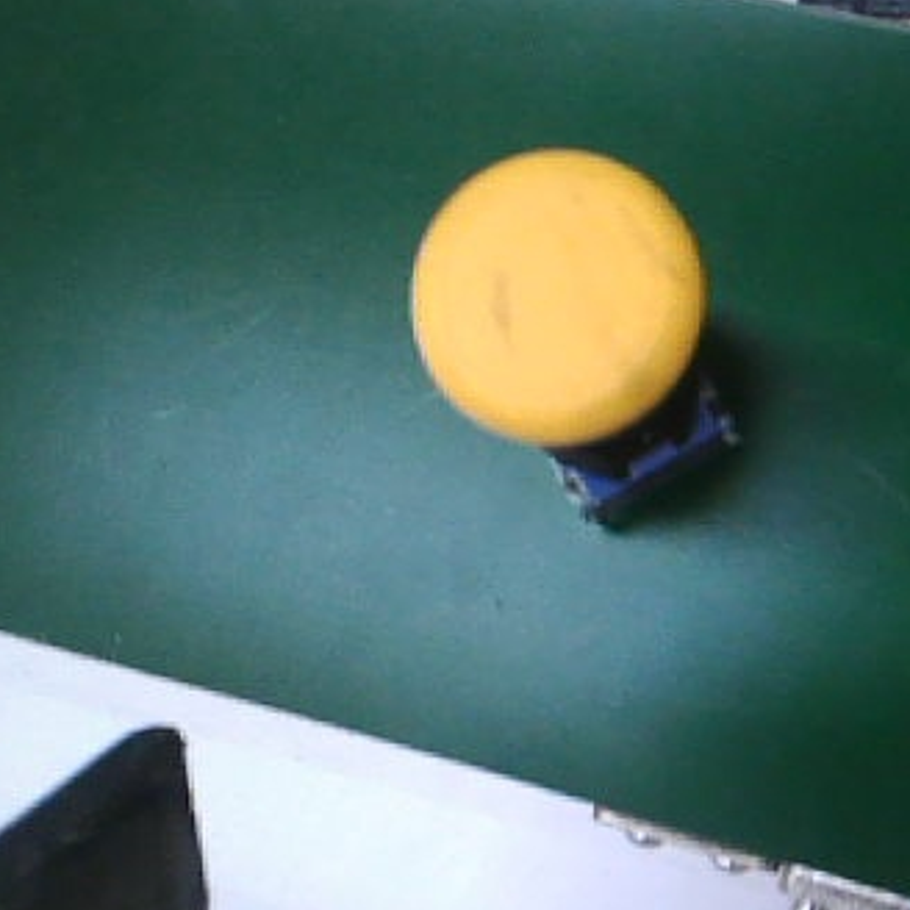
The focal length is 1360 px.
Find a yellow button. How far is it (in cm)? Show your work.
Position in the image: (559, 270)
Edges: (453, 400), (661, 192)
Span in pixels = sqrt((661 - 453)**2 + (400 - 192)**2) = 294 px
Real span ~ 3.7 cm
Depth = focal length * real span / span in pixels = 1360 * 3.7 / 294 = 17.1 cm
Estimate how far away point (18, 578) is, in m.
0.250
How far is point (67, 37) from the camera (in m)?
0.269
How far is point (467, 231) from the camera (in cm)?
17.0
